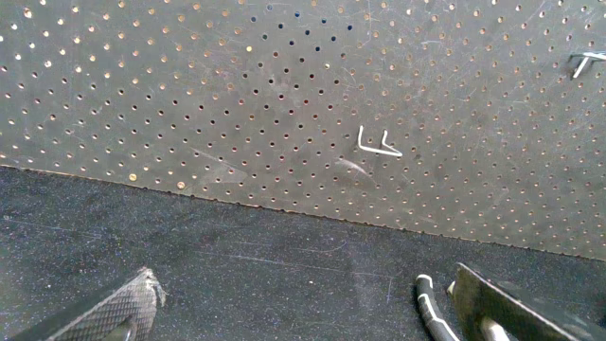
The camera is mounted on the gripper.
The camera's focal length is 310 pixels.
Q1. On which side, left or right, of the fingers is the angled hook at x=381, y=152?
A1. Right, I think.

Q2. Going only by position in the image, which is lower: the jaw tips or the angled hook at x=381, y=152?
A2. In the image, the jaw tips appear lower than the angled hook at x=381, y=152.

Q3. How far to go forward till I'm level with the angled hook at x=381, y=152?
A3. 0.258 m in the pointing direction.

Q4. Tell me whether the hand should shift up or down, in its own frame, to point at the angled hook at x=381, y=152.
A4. It's down in the gripper's frame.

